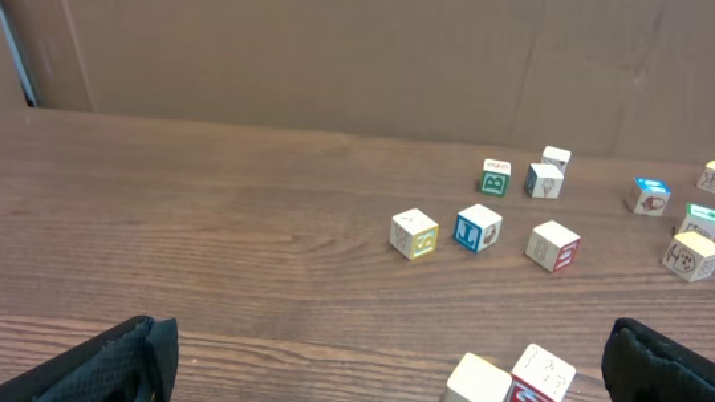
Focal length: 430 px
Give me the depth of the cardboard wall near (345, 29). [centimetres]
56 cm

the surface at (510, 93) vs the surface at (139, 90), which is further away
The surface at (139, 90)

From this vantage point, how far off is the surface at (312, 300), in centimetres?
34 cm

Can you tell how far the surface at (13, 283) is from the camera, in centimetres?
34 cm

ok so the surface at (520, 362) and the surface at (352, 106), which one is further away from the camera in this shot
The surface at (352, 106)

